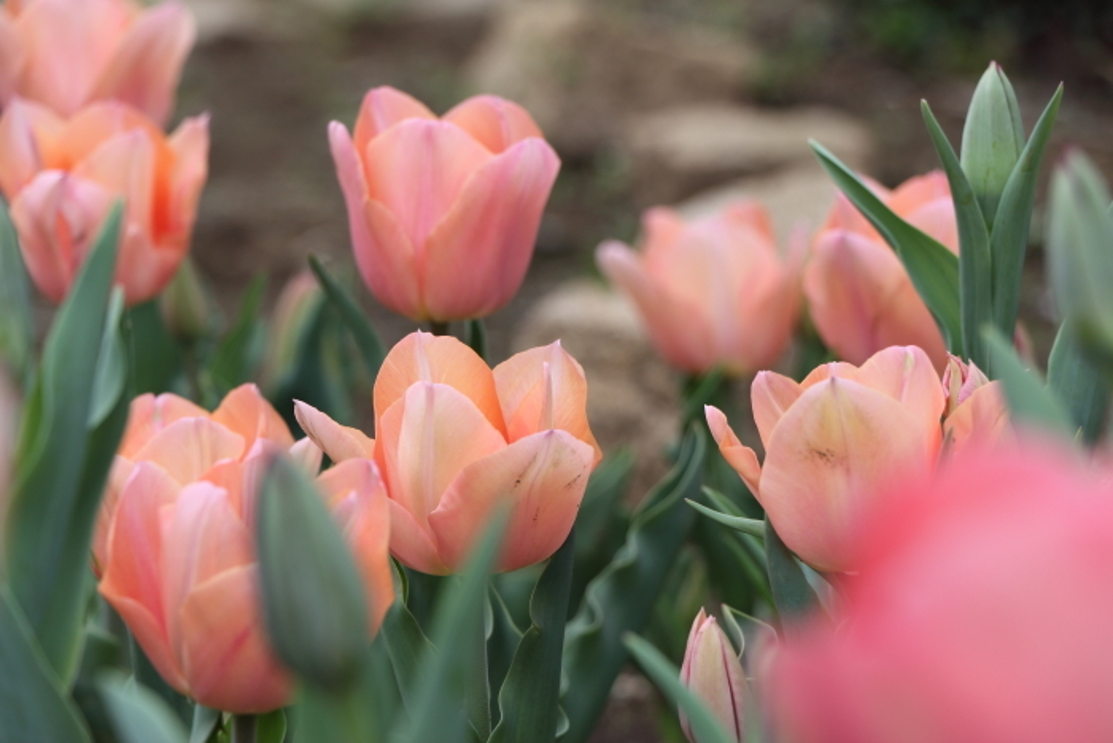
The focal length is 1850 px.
the tulip bud @ (309, 581) distance from viewpoint ... 30.9cm
the green leaf @ (969, 244) distance from viewpoint ... 51.1cm
the out-of-focus tulip @ (212, 541) distance from viewpoint ... 40.9cm
